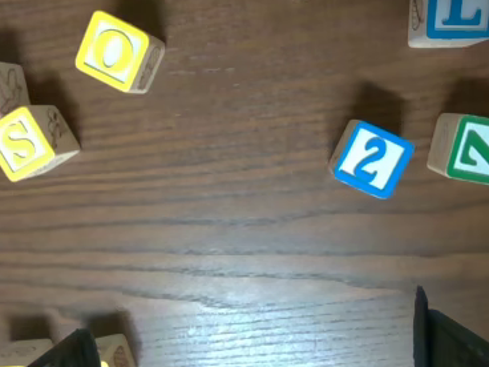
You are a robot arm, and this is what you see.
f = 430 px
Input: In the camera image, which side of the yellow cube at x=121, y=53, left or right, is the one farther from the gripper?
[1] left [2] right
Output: 1
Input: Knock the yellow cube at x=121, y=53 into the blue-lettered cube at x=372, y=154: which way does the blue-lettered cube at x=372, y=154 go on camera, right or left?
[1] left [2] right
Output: 2
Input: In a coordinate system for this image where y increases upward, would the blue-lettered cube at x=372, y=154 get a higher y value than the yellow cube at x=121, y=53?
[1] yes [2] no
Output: 2
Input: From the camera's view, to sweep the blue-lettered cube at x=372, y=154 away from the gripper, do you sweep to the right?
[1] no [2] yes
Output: 2
